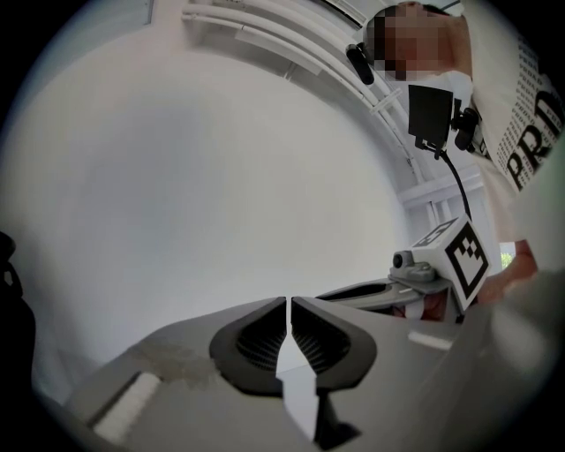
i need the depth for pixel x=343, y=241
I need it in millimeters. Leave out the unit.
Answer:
616
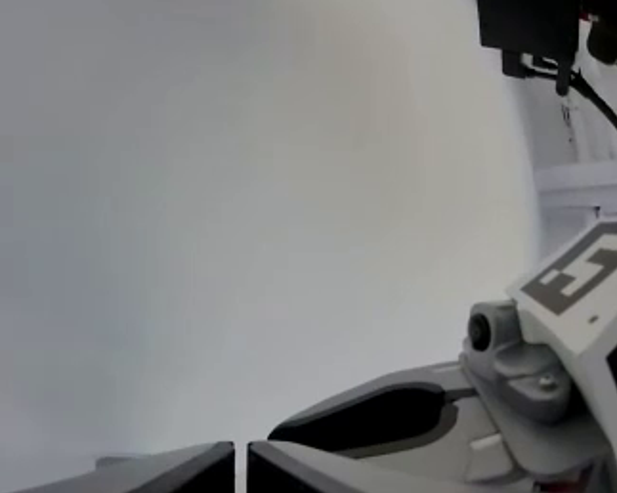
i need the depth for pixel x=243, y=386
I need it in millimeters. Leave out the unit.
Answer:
233
